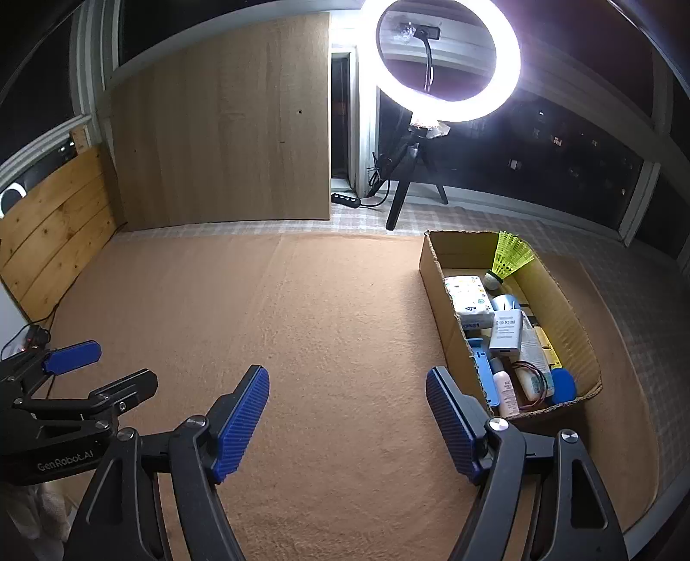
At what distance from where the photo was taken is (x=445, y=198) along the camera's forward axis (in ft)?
1.764

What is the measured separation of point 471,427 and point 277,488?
20.3 centimetres

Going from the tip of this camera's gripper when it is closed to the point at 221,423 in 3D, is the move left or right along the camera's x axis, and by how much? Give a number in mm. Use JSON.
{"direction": "left", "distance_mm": 41}

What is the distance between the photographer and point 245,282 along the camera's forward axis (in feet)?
1.221

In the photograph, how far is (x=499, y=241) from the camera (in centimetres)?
33.8

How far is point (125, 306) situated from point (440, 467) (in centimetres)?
51.0

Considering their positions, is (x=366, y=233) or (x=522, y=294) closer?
(x=522, y=294)

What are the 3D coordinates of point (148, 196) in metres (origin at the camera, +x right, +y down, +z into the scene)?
(-0.469, -0.245, 0.468)

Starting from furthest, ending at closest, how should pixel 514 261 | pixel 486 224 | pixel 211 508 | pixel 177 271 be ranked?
pixel 486 224 > pixel 177 271 > pixel 514 261 > pixel 211 508

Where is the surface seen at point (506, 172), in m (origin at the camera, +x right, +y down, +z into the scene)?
(0.387, -0.309, 0.512)

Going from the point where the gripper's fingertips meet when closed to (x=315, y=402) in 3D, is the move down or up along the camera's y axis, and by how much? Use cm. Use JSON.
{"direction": "down", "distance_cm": 6.6}

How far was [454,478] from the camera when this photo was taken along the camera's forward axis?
192mm

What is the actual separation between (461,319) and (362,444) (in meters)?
0.164

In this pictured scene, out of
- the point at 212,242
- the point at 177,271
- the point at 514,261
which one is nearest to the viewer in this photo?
the point at 514,261

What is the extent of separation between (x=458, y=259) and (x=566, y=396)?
9.76 inches

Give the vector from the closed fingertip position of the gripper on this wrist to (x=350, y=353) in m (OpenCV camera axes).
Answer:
(0.003, 0.022, 0.163)

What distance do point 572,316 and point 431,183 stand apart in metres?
0.441

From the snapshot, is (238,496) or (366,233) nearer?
(238,496)

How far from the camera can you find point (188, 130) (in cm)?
38.3

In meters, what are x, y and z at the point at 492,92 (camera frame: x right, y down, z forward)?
(0.203, -0.288, 0.245)

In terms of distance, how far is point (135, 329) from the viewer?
31.0cm

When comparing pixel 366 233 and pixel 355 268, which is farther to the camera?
pixel 366 233

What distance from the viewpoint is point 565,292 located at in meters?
0.351

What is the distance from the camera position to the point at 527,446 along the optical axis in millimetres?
60

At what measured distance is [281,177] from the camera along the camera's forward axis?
1.459 ft

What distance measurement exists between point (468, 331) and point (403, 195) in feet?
0.908

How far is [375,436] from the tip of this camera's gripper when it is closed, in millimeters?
137
